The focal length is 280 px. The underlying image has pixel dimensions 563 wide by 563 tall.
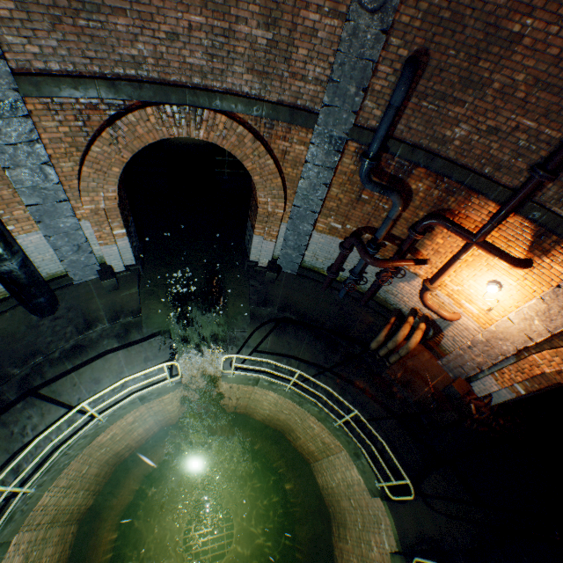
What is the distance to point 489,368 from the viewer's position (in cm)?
689

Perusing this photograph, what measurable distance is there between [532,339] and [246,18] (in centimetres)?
791

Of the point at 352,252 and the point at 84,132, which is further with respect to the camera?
the point at 352,252

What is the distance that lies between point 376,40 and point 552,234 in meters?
4.50

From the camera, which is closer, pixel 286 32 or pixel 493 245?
pixel 286 32

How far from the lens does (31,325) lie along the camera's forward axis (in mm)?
6512

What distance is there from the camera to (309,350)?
307 inches

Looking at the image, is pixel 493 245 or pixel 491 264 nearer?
pixel 493 245

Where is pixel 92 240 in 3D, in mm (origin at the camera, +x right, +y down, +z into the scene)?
(-4506, -977, 6723)

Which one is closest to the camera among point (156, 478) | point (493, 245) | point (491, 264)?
point (493, 245)

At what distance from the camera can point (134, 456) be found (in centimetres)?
1007

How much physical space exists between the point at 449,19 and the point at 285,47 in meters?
2.48

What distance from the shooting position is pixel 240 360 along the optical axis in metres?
7.25

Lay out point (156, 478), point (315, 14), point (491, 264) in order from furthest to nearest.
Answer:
point (156, 478), point (491, 264), point (315, 14)

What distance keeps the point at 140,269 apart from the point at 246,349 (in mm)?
3838

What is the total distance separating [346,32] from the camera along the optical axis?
4367mm

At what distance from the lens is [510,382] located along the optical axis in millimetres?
6457

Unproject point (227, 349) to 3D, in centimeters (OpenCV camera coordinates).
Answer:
(-143, 180, 743)

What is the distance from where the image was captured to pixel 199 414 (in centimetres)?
1090

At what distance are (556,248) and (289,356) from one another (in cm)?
596

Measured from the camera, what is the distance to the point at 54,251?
6.37 meters

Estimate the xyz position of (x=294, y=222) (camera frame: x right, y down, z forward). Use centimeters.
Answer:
(33, -154, 729)

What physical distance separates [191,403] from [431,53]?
10570 mm
